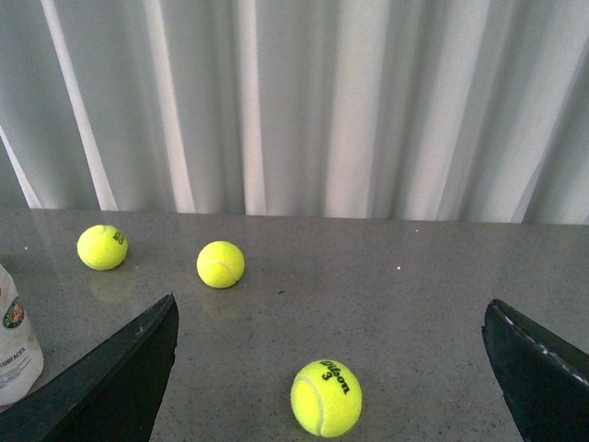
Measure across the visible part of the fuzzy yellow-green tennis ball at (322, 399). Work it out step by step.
Physical size ≈ 6.7 cm
Opposite edges: (290, 399), (362, 399)
Apparent size = 362 − 290 = 72 px
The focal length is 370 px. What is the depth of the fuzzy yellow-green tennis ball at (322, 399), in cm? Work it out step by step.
Distance = focal length × physical size / apparent size = 370 × 6.7 / 72 = 34.4 cm
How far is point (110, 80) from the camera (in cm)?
61.2
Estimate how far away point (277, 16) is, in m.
0.548
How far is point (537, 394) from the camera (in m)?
0.079
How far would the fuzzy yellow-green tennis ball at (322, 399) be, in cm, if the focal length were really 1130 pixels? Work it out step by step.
Distance = focal length × physical size / apparent size = 1130 × 6.7 / 72 = 105.2 cm
